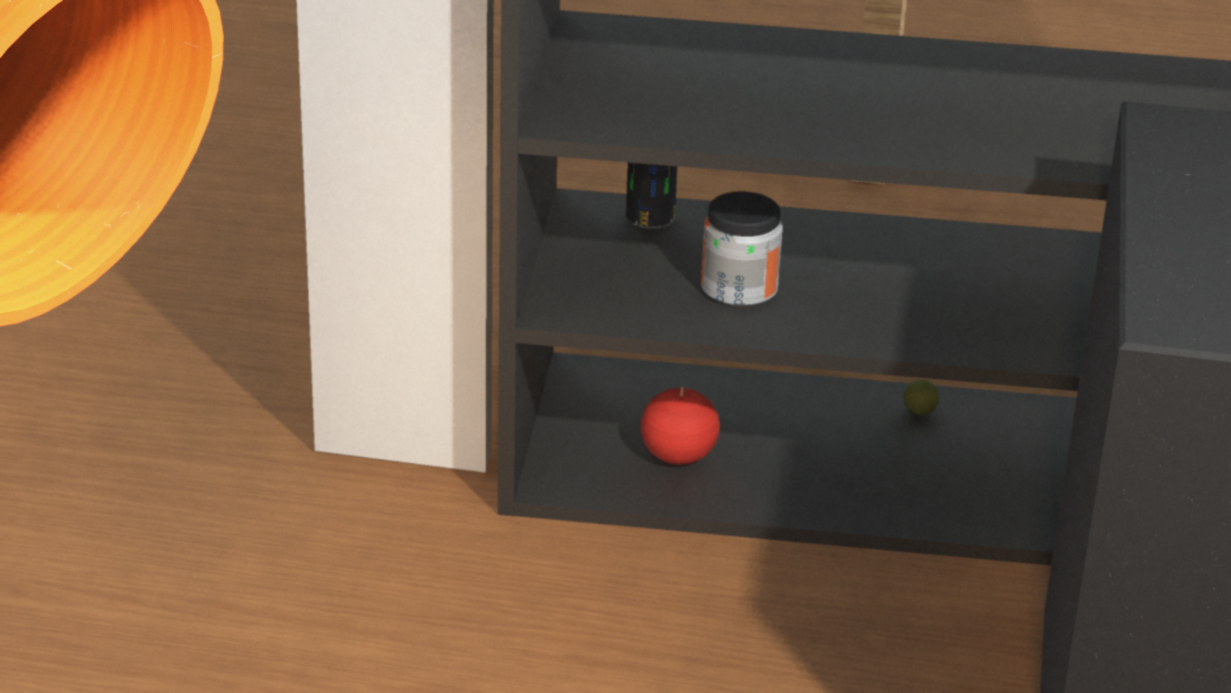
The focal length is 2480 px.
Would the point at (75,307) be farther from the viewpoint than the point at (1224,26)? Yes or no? No.
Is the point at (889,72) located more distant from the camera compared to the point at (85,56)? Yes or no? Yes.
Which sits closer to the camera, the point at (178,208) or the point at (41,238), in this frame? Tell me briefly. Looks like the point at (41,238).
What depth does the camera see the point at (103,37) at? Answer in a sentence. The point at (103,37) sits about 0.49 meters away.
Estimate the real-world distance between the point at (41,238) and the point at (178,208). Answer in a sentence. It's about 2.67 meters.
